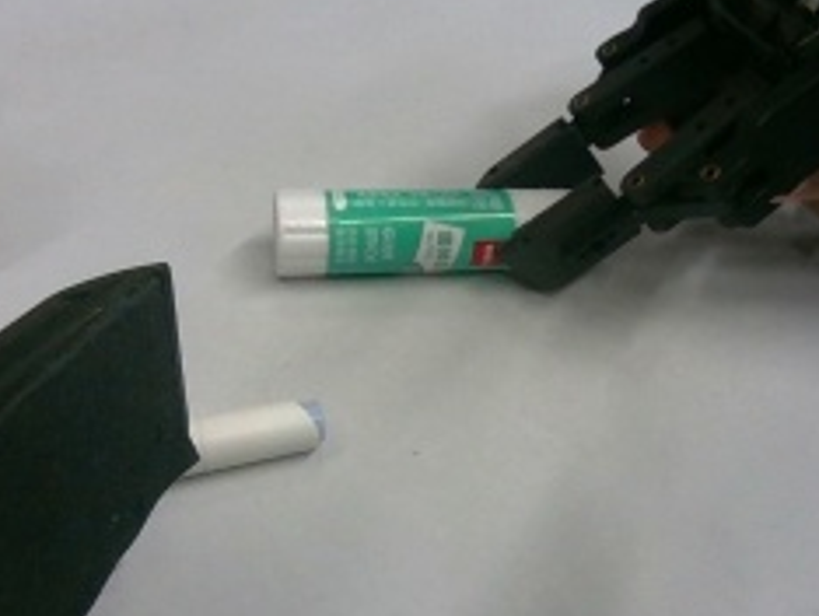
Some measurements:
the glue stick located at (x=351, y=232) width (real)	0.024 m
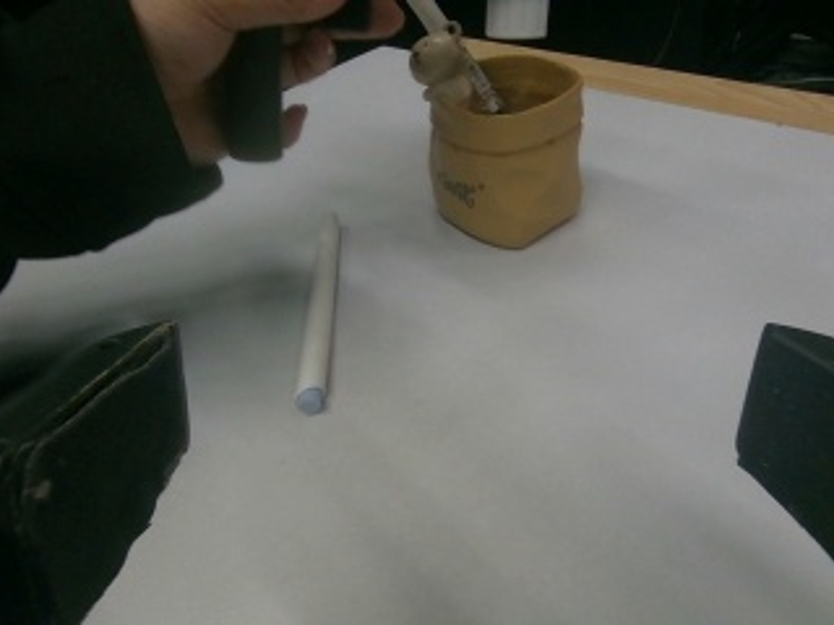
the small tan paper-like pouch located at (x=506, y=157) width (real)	0.074 m
